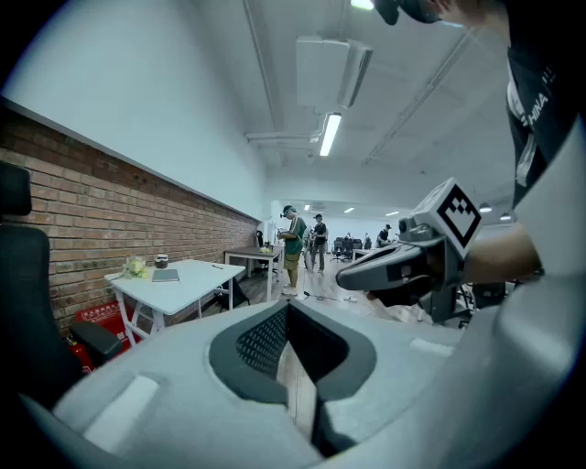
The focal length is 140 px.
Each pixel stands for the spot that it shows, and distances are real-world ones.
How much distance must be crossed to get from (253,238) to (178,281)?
9.668 ft

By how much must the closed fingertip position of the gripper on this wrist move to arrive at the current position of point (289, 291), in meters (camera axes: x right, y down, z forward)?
(0.000, 1.061, 2.347)

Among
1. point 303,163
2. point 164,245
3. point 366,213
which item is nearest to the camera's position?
point 164,245

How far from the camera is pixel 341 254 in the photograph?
495.2cm

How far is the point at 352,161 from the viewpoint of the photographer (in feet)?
11.919

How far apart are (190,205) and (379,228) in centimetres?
578.1

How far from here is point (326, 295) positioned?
7.949 ft

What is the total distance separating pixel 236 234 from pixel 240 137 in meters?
1.717

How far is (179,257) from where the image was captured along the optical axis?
1144 mm

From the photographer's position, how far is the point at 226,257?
2.073 meters

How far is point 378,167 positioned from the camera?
11.924 ft

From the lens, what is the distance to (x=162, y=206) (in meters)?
0.930

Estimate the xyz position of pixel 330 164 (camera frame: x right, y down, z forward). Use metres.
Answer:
(1.229, -2.000, 3.759)

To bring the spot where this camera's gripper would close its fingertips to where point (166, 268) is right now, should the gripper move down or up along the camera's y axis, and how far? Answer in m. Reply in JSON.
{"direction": "down", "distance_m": 0.205}

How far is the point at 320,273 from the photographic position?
153.75 inches

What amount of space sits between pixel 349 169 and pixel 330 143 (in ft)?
5.649

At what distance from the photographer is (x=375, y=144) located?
2.679 m

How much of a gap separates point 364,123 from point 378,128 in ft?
1.183

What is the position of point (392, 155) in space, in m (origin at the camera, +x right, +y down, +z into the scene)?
(2.923, -2.184, 3.099)

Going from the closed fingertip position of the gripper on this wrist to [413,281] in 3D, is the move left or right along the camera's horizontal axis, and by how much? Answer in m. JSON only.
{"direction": "right", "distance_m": 0.143}

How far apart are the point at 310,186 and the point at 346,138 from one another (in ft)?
5.182

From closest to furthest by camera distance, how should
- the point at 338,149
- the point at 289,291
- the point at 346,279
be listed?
the point at 346,279
the point at 289,291
the point at 338,149

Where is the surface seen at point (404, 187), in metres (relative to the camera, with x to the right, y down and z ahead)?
(3.707, -1.446, 3.604)

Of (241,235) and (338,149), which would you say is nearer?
(241,235)

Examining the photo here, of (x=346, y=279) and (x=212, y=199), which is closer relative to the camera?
(x=346, y=279)

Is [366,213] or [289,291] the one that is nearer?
[289,291]

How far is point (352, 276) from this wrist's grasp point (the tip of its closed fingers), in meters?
0.079
